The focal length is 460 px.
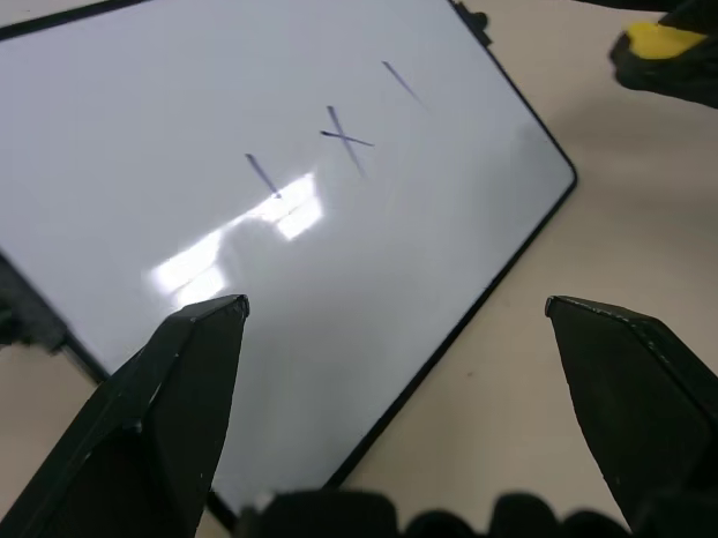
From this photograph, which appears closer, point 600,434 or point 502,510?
point 502,510

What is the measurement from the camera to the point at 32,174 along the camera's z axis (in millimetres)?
155

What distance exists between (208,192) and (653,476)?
0.17 m

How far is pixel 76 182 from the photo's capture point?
0.527ft

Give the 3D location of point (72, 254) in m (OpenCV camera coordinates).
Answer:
(-0.096, -0.005, 0.152)

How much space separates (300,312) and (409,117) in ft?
0.41

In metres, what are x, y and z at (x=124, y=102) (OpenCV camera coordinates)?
(-0.092, -0.065, 0.177)

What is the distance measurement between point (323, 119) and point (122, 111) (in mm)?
86

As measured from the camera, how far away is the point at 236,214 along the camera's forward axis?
0.18 m

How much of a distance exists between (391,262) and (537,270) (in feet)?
0.27

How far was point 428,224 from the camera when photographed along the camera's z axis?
0.22 m

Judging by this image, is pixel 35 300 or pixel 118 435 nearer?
pixel 118 435

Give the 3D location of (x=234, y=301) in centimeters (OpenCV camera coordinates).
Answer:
(-2.7, 0.7, 9.8)

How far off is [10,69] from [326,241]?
130mm

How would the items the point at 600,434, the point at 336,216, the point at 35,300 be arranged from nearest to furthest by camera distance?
the point at 600,434 → the point at 35,300 → the point at 336,216

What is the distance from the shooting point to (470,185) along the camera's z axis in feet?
0.80

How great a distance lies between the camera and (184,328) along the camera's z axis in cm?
7.4

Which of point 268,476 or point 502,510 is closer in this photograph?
point 502,510

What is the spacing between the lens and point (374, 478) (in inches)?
6.59

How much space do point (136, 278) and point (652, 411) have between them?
154 millimetres

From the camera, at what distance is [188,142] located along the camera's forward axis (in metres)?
0.18

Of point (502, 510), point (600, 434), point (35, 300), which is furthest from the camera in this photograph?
point (35, 300)

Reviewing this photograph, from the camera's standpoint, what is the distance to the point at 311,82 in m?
0.22
